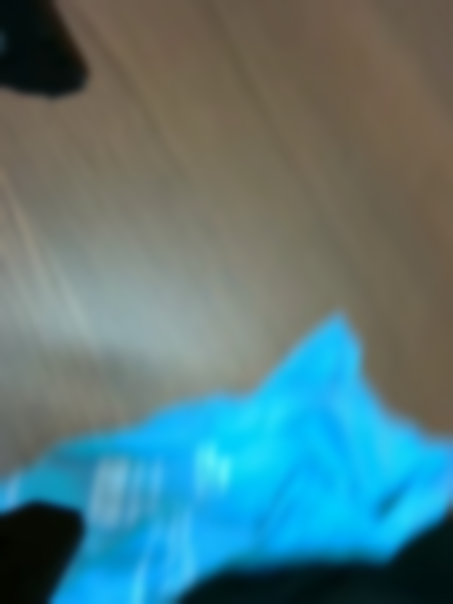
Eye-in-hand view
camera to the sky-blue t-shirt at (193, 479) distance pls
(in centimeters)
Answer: 29.6 cm
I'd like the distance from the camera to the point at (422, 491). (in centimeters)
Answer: 31.8 cm
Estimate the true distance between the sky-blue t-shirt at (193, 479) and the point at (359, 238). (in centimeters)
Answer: 22.4 cm
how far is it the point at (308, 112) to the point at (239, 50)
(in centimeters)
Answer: 8.0 cm
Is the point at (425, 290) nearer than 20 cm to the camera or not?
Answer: no
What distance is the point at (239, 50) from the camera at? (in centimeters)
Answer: 37.6 cm
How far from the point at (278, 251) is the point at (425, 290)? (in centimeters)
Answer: 12.5 cm
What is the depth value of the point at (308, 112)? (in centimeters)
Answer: 37.5 cm
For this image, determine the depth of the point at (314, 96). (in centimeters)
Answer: 37.9 cm
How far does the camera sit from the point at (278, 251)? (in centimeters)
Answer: 34.3 cm
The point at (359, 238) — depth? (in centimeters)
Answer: 35.8 cm
